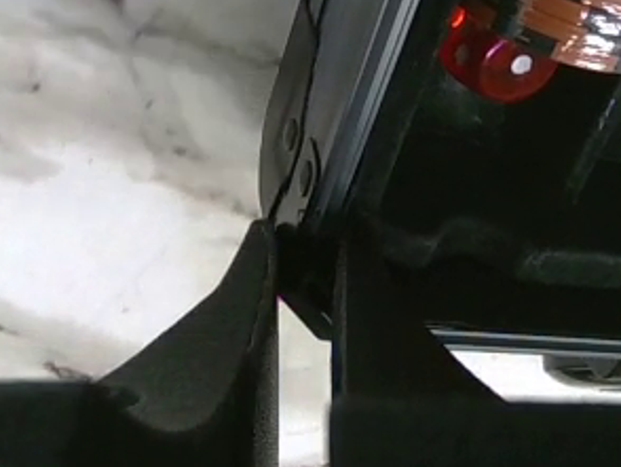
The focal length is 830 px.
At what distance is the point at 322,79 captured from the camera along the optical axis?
0.13m

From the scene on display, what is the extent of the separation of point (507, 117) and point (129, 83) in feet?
0.25

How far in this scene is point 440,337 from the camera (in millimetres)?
154

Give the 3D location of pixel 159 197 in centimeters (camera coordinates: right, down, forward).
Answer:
(-3.4, -0.8, 19.0)

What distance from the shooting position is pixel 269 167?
6.34 inches

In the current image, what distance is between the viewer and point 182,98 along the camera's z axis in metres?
0.17

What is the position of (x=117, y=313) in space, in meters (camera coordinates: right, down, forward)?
(-0.048, 0.020, 0.214)

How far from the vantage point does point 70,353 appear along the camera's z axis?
8.77 inches

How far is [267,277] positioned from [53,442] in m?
0.08

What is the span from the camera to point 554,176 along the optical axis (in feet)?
0.54

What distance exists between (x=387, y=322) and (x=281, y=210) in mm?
51

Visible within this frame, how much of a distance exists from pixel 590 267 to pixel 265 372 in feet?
0.33

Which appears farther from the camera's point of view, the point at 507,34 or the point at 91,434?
the point at 507,34

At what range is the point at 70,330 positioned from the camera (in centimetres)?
21.6

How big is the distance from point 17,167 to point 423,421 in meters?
0.16

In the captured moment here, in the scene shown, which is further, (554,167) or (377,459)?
(554,167)

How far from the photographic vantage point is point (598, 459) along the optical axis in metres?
0.03

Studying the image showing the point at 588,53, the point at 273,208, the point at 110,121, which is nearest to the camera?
the point at 588,53

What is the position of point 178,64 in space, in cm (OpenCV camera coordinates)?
(-2.7, -3.4, 16.7)

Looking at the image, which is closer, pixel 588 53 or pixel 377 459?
pixel 377 459

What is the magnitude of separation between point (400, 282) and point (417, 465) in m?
0.12

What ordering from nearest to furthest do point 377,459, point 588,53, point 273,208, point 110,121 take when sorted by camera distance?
point 377,459, point 588,53, point 273,208, point 110,121

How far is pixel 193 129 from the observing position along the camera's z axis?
0.18 m
